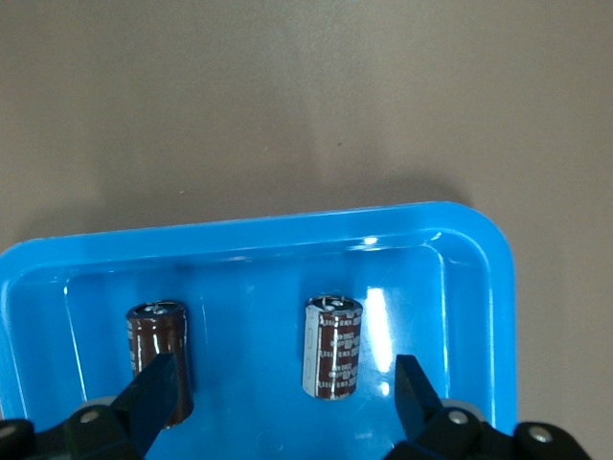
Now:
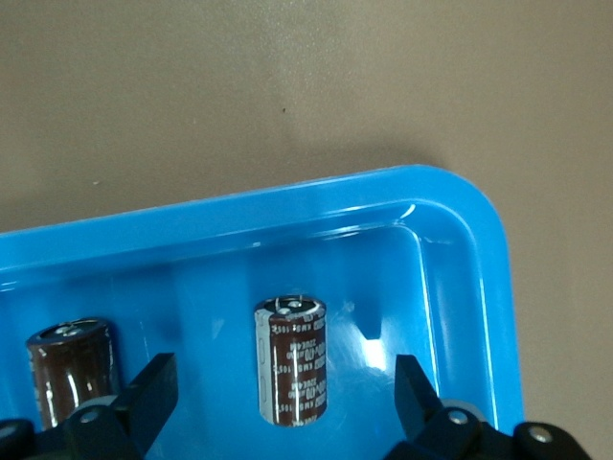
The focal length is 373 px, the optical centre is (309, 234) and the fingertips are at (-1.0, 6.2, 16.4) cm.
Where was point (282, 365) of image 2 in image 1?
[326, 350]
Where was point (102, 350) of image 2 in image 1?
[179, 328]
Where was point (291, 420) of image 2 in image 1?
[329, 394]
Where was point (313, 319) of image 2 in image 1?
[353, 316]
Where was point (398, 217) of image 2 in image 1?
[427, 239]
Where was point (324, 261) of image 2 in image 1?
[363, 268]
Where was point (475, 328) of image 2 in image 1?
[482, 334]
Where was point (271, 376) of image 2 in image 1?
[316, 358]
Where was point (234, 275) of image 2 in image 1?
[288, 275]
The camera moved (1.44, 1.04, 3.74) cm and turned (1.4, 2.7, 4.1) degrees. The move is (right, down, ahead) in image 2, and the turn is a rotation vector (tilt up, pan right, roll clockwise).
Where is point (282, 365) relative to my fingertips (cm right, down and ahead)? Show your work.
Same point in image 1: (326, 350)
Lens distortion: small
Without the rotation = (326, 350) rotated by (-1.4, -2.7, -4.1) degrees = (317, 359)
Parallax in x = 317 - 282 = 35 px
Pixels from centre = 317 - 309 = 8 px
Depth = (focal length * move right - pixels from centre * move ahead) / parallax = (373 * 1.44 - 8 * 3.74) / 35 = (537.12 - 29.92) / 35 = 507.2 / 35 = 14.5 cm
Right of the camera = (x - centre x) * depth / focal length = (282 - 309) * 14.5 / 373 = -1.0 cm
Down from the camera = (y - centre y) * depth / focal length = (365 - 234) * 14.5 / 373 = 5.1 cm
Offset = (right, down, depth) - fingertips = (-1.0, 5.1, 14.5) - (-1.0, 6.2, 16.4) = (0.0, -1.1, -1.9) cm
Would closing now pinch that exact spot? maybe
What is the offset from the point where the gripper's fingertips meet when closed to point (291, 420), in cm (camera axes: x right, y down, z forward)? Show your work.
Same point in image 1: (329, 394)
Lens distortion: small
Without the rotation = (329, 394) rotated by (-1.4, -2.7, -4.1) degrees = (323, 403)
Parallax in x = 323 - 291 = 32 px
Pixels from centre = 323 - 309 = 14 px
Depth = (focal length * move right - pixels from centre * move ahead) / parallax = (373 * 1.44 - 14 * 3.74) / 32 = (537.12 - 52.36) / 32 = 484.76 / 32 = 15.1 cm
Right of the camera = (x - centre x) * depth / focal length = (291 - 309) * 15.1 / 373 = -0.7 cm
Down from the camera = (y - centre y) * depth / focal length = (420 - 234) * 15.1 / 373 = 7.5 cm
Offset = (right, down, depth) - fingertips = (-0.7, 7.5, 15.1) - (-1.0, 6.2, 16.4) = (0.3, 1.3, -1.3) cm
Would closing now pinch that exact spot? maybe
